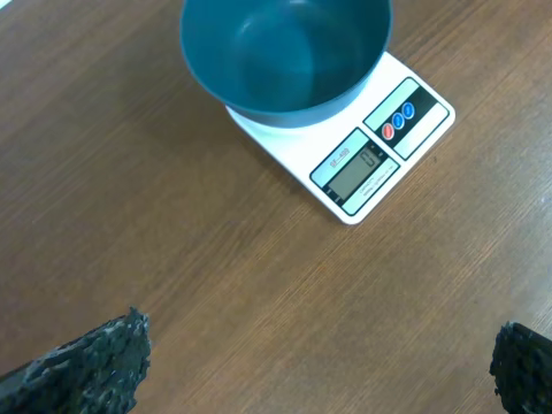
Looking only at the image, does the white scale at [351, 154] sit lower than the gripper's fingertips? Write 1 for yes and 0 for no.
0
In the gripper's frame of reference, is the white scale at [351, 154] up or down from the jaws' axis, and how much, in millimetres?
down: 37 millimeters
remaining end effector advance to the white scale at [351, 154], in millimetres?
roughly 263 millimeters
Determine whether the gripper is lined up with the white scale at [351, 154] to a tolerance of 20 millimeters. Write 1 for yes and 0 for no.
0
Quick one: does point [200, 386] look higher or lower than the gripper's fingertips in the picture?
lower
